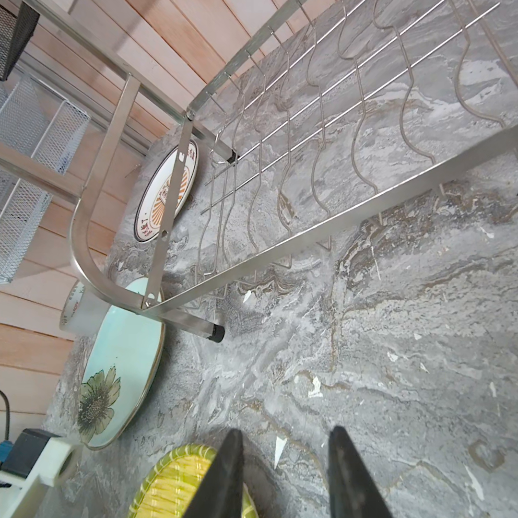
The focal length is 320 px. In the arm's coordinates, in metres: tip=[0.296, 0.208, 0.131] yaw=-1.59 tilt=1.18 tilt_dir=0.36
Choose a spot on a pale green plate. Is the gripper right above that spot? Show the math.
Pale green plate: pixel (123, 361)
Spot straight below the gripper: (428, 460)
Error right in the picture: about -0.371 m
Error up in the picture: about 0.121 m
Picture right, in the arm's axes = (cos(yaw), sin(yaw)) = (cos(-1.59), sin(-1.59)) = (-0.019, -1.000)
Picture up, in the arm's axes = (-sin(yaw), cos(yaw)) = (1.000, -0.019)
Move = error right * picture right + error up * picture up = -0.371 * (-0.019, -1.000) + 0.121 * (1.000, -0.019) = (0.128, 0.369) m
Target = tip + move = (0.296, 0.208) + (0.128, 0.369) = (0.424, 0.577) m
Length of the move = sqrt(0.128^2 + 0.369^2) = 0.391 m
Lined up (within 0.02 m)? 0.391 >= 0.02, so no
